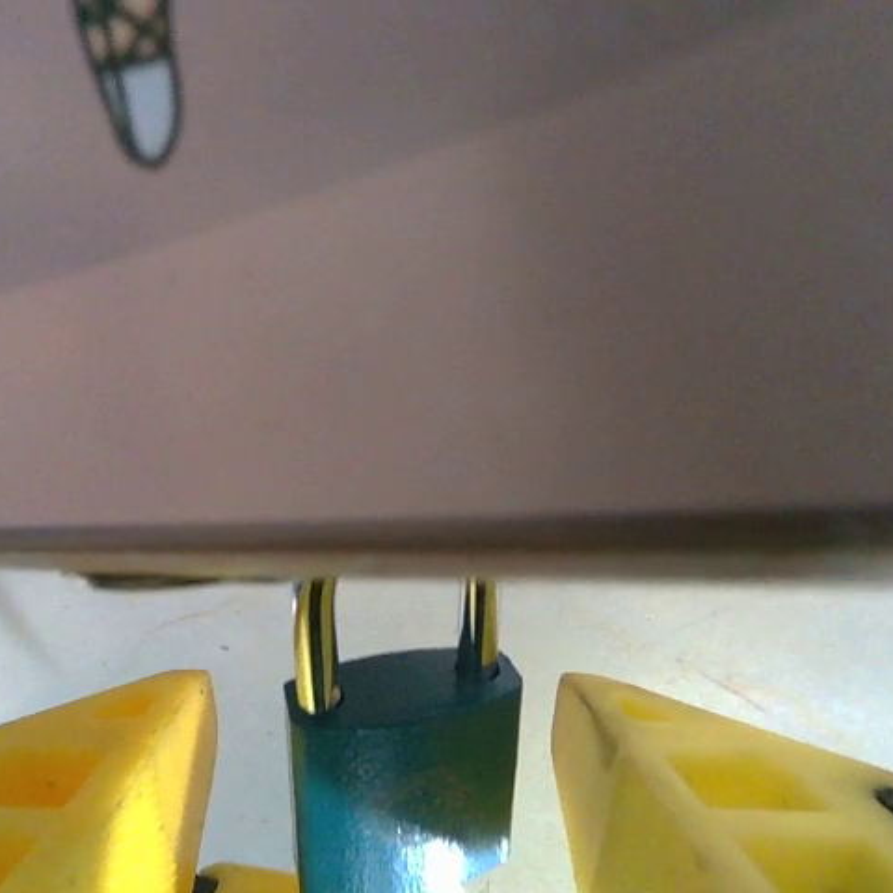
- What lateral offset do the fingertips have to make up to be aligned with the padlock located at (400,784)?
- 0.2 cm right.
